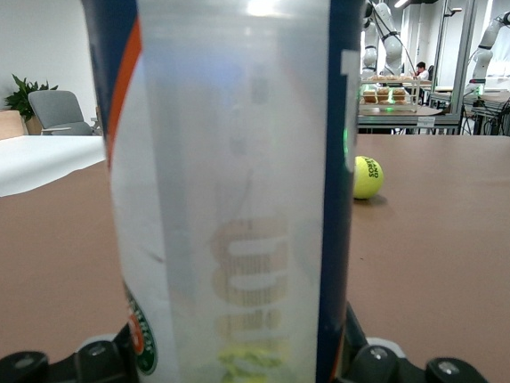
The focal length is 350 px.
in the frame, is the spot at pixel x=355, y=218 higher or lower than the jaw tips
In the frame, the spot at pixel x=355, y=218 appears higher than the jaw tips.
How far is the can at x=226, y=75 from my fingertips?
Distance from the claw tips to the can at x=226, y=75 is estimated at 0.125m.
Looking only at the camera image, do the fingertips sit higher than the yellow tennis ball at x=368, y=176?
No.
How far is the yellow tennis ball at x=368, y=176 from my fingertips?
Distance from the claw tips to the yellow tennis ball at x=368, y=176 is estimated at 0.391m.
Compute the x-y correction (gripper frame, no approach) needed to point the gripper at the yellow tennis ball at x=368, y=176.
To line the gripper up with the yellow tennis ball at x=368, y=176 in its own frame, it should move 0.156m to the right and 0.058m up.
